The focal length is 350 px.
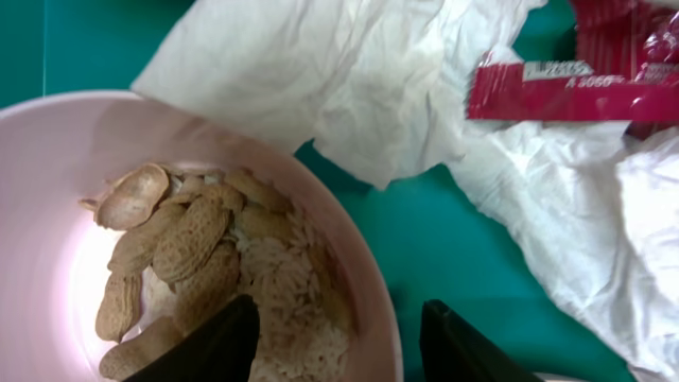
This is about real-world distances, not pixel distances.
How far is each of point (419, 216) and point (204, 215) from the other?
6.9 cm

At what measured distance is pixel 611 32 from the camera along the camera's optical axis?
0.09 metres

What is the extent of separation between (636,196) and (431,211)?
0.05 meters

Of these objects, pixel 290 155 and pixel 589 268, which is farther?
pixel 589 268

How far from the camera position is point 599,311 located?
0.10 meters

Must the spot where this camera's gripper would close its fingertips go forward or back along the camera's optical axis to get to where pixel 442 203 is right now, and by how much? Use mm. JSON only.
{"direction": "forward", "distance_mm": 23}

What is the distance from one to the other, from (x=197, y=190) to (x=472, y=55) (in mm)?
90

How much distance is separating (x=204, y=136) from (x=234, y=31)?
3.2cm

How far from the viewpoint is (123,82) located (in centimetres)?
11.7

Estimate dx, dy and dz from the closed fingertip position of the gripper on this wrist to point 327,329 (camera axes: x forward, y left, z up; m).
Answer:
(0.004, 0.003, -0.006)

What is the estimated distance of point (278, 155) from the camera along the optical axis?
2.95 inches

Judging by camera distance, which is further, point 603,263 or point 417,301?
point 417,301

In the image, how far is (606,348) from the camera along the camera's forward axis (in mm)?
118

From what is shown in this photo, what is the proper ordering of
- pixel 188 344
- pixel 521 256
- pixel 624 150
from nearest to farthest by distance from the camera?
pixel 188 344 < pixel 624 150 < pixel 521 256

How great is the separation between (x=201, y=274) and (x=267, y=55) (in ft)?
0.21

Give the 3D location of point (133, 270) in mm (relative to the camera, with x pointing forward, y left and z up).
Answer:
(105, 64, -24)

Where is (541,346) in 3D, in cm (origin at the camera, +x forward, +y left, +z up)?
(11.9, -7.0, -5.4)

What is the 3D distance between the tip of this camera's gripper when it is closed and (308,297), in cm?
1.0

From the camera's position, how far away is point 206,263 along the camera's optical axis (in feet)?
0.32

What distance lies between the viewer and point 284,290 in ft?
0.33

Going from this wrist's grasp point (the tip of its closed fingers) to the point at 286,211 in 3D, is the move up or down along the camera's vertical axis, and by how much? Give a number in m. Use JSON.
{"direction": "up", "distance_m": 0.028}

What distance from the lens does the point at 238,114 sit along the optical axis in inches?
2.62

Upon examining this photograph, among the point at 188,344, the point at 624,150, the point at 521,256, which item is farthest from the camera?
the point at 521,256

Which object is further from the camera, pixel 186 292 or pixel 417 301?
pixel 417 301

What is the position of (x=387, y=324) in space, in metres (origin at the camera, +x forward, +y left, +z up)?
(0.073, -0.010, -0.028)

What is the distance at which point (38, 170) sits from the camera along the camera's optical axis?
8.9cm

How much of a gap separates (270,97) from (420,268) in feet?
0.26
